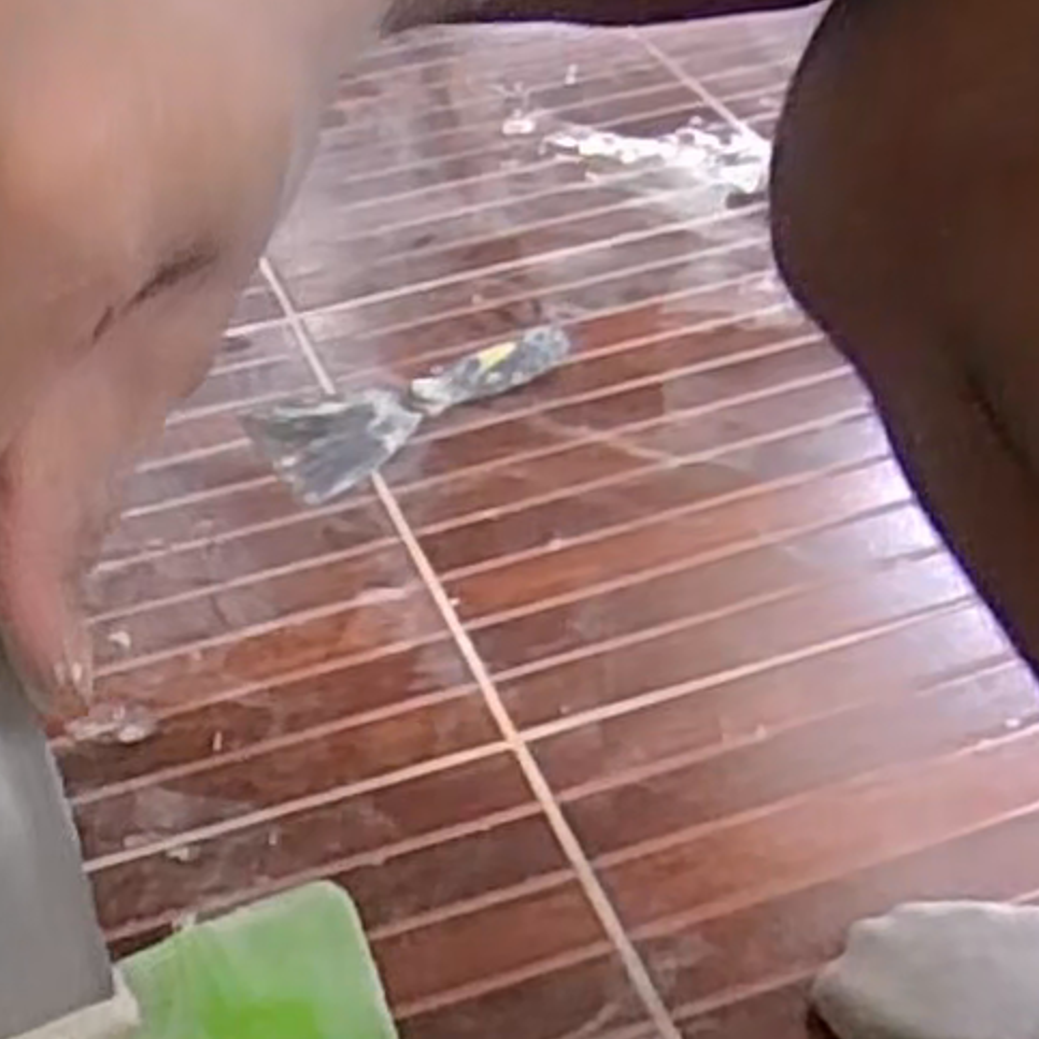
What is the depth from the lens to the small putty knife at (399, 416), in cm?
94.1
